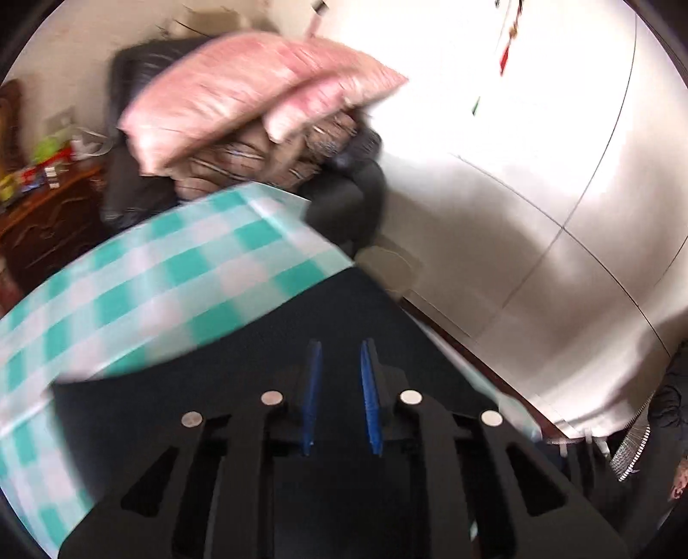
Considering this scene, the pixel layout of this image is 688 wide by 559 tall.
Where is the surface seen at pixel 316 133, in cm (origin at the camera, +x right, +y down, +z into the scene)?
(-7.5, -42.9, 67.3)

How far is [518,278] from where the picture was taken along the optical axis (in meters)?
0.765

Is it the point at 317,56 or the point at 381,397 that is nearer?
the point at 381,397

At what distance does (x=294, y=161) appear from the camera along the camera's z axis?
2.259ft

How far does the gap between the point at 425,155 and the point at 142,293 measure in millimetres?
885

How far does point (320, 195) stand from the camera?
75.3 centimetres

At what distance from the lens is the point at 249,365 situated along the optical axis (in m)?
0.159

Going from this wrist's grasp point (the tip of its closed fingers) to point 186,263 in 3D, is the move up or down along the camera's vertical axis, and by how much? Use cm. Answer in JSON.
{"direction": "up", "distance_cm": 6.1}

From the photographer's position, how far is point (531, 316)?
77.4 centimetres

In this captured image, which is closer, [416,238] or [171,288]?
[171,288]

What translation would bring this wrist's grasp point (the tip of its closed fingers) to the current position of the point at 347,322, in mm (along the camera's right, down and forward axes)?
(3, -7, 55)

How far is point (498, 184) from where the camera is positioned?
0.681 metres

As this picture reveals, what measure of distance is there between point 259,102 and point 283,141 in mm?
153

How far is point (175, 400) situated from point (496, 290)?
3.195 feet

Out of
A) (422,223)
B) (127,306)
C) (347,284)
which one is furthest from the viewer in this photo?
(422,223)

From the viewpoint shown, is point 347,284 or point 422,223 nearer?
point 347,284

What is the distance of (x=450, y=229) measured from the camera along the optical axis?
87.8 centimetres

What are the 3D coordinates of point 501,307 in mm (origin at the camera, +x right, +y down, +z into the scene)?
(585, 88, 857)

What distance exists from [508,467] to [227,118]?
655 mm

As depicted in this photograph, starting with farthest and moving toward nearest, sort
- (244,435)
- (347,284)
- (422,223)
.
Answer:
(422,223) → (347,284) → (244,435)

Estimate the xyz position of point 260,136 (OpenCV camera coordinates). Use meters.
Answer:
(-0.218, -0.389, 0.606)

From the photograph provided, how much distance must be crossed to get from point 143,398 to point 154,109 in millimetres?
637

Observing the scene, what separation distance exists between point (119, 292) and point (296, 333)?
271 mm

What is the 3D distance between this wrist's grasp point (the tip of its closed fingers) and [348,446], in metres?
0.066

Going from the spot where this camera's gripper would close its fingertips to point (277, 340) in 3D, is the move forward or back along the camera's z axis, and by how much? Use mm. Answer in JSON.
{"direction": "forward", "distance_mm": 41}

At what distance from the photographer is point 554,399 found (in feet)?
2.602

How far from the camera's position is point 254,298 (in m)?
0.290
